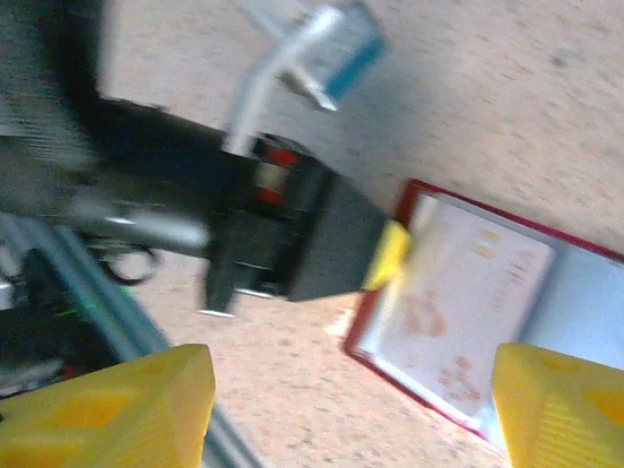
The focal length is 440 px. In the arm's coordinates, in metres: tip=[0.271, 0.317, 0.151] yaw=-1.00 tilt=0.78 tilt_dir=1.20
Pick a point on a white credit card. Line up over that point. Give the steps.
White credit card: at (462, 297)
Spot straight below the gripper: (490, 311)
Offset right in the picture: about -0.013 m
Offset up in the picture: about 0.006 m
Picture right, in the arm's axes = (cos(yaw), sin(yaw)) = (cos(-1.00), sin(-1.00)) = (0.540, -0.841)
Picture up, in the arm's axes = (-sin(yaw), cos(yaw)) = (0.841, 0.540)
Move = offset right * picture right + offset up * picture up = -0.013 * (0.540, -0.841) + 0.006 * (0.841, 0.540) = (-0.002, 0.014) m
New position = tip + move = (0.271, 0.317) + (-0.002, 0.014) = (0.269, 0.331) m
Distance to move = sqrt((-0.002)^2 + 0.014^2) = 0.014 m
Already lined up (within 0.02 m)? 0.014 < 0.02, so yes
